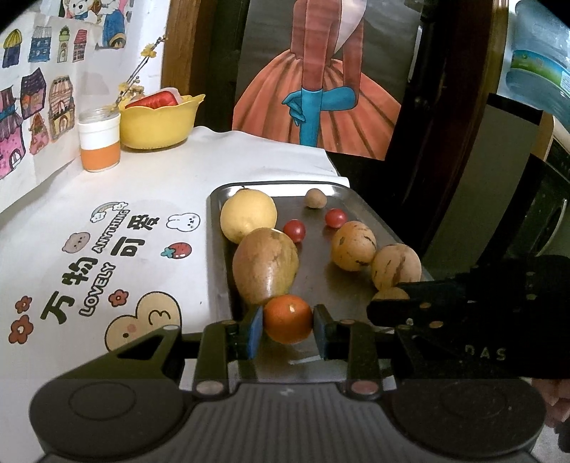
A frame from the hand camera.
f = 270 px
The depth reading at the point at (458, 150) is 69.7 centimeters.
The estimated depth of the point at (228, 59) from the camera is 67.1 centimeters.
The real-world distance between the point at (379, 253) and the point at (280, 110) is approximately 74.6 centimeters.
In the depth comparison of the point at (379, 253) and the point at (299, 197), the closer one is the point at (379, 253).
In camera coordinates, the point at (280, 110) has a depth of 80.4 centimeters.
